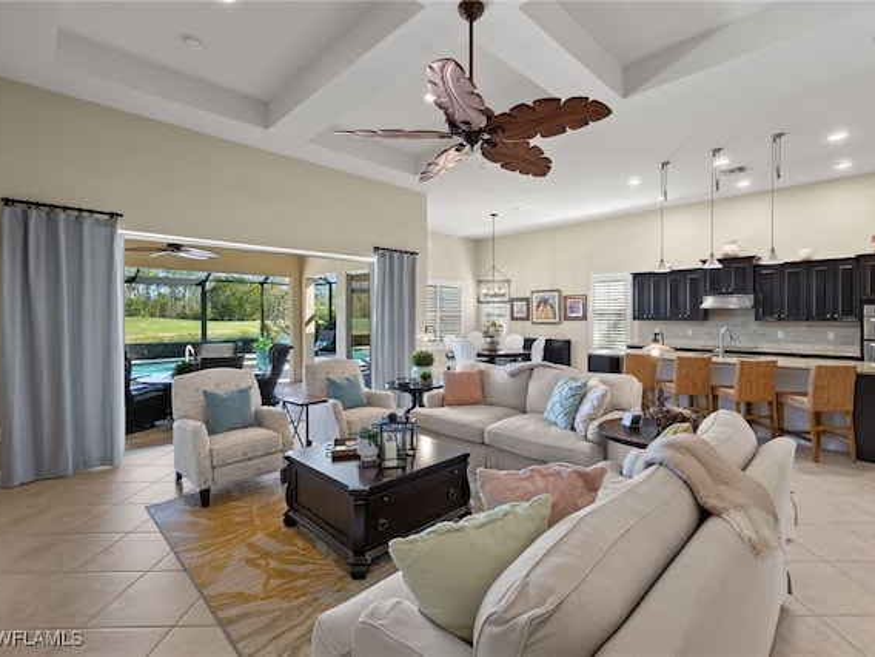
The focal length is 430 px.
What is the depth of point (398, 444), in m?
2.865
